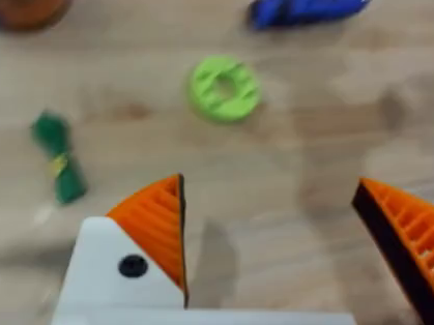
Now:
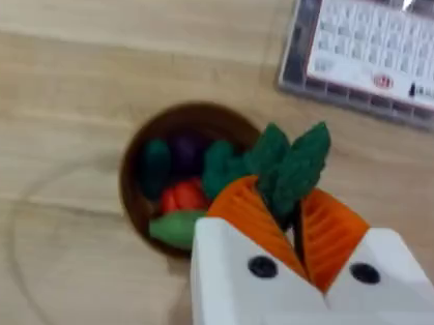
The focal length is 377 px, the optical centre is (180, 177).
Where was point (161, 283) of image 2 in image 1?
[9, 68]
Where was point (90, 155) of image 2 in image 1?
out of view
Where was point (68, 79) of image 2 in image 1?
out of view
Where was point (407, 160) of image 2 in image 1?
out of view
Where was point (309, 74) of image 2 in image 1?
out of view
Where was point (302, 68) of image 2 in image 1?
out of view
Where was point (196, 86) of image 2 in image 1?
out of view
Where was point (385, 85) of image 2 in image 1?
out of view
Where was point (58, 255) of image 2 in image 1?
out of view
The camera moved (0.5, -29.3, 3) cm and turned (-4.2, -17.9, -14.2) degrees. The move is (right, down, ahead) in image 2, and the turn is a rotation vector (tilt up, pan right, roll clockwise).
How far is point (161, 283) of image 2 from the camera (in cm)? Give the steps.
Match in image 1: (9, 68)
Lens distortion: small
Without the rotation = (9, 68) rotated by (4.2, 17.9, 14.2) degrees = (166, 24)
Parallax in y = 24 - 283 = -259 px
Pixels from centre = 24 - 177 = -153 px
Depth = (focal length * move down - pixels from centre * move ahead) / parallax = (377 * (-29.3) - (-153) * 3) / (-259) = (-11046.1 - (-459)) / (-259) = -10587.1 / (-259) = 40.9 cm
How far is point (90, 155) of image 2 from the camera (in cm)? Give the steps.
Match in image 1: out of view, so can't triangulate
Depth by eye ~ 42.0 cm
